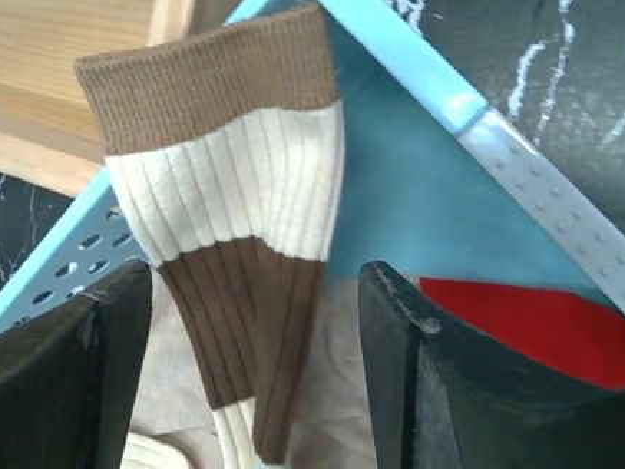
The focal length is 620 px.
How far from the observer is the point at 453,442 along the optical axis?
68 mm

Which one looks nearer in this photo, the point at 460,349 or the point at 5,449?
the point at 5,449

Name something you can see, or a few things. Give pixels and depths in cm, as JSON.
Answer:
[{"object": "brown-and-cream striped sock", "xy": [227, 179], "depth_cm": 18.1}]

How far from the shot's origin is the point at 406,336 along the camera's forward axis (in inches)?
3.73

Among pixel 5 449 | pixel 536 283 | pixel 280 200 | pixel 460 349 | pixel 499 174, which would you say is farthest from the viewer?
pixel 536 283

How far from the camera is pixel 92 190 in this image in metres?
0.185

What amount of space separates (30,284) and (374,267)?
0.124 m

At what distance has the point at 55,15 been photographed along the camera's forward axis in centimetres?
28.5

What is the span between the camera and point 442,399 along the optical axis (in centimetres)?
7.3

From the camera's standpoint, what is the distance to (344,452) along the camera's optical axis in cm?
23.1

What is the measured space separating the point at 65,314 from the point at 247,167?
0.088m

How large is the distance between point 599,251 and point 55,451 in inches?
4.37

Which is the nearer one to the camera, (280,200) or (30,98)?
(280,200)

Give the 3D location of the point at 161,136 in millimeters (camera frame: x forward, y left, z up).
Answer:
(168, 42, 27)

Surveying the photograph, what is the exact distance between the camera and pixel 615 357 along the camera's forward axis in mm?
198

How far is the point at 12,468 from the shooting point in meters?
0.069

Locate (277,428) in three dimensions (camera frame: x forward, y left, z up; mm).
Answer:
(192, 11, -59)

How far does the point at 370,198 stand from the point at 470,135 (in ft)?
0.315
